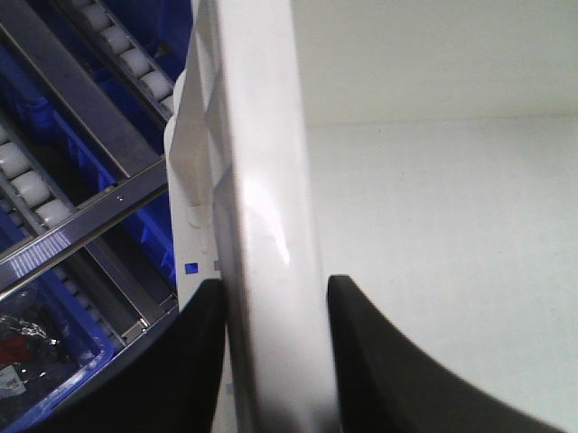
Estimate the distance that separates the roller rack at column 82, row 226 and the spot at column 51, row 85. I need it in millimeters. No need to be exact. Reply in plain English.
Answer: My estimate is 137 mm.
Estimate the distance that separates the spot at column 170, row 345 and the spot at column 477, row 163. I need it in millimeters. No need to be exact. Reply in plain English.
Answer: My estimate is 329 mm.
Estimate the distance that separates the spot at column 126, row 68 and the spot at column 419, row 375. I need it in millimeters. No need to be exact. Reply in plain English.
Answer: My estimate is 512 mm.
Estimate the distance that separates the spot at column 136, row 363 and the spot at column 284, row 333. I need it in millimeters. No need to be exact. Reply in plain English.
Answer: My estimate is 25 mm.
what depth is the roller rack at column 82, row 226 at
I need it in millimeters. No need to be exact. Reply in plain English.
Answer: Roughly 411 mm.
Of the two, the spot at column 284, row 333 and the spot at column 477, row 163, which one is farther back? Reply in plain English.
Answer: I'd go with the spot at column 477, row 163.
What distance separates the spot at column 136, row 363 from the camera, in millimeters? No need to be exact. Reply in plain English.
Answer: Its depth is about 75 mm.
